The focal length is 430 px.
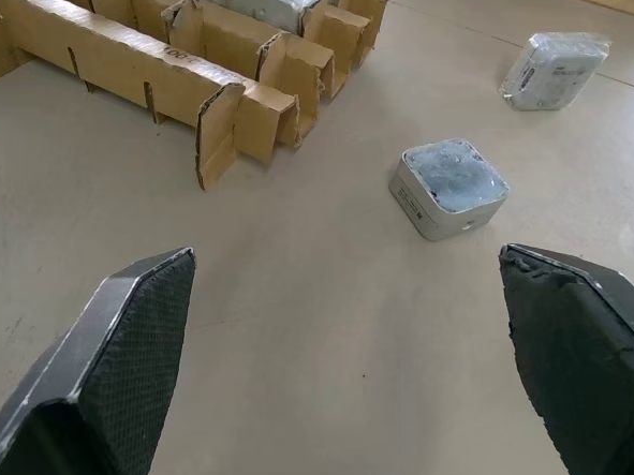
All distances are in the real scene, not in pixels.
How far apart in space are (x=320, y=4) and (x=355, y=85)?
0.178ft

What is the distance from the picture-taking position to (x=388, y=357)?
0.16 m

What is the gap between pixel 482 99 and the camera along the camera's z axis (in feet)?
0.90

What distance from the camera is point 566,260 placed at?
8.1 centimetres

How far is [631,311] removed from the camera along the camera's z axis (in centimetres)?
6.4

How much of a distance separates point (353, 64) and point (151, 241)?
178 millimetres

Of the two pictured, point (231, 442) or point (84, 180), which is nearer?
point (231, 442)

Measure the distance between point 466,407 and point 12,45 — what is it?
0.28 m

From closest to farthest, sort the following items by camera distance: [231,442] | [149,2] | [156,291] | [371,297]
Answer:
[156,291] < [231,442] < [371,297] < [149,2]

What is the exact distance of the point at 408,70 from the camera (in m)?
0.28

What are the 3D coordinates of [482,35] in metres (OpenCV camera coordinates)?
(0.126, -0.154, 0.324)

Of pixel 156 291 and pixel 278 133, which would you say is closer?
pixel 156 291

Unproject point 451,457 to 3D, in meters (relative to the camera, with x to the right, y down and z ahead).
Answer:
(0.044, 0.073, 0.143)

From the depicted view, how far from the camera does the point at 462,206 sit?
19.1 cm

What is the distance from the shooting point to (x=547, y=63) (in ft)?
0.85

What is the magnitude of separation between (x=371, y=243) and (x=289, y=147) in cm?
7.0

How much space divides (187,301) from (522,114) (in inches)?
10.00

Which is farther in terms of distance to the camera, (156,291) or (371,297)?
(371,297)

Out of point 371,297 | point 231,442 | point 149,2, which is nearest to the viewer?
point 231,442

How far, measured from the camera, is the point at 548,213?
0.22 metres

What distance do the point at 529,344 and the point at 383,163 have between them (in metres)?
0.15

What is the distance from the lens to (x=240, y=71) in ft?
0.74

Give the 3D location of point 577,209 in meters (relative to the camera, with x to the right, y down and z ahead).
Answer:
(0.137, -0.015, 0.225)
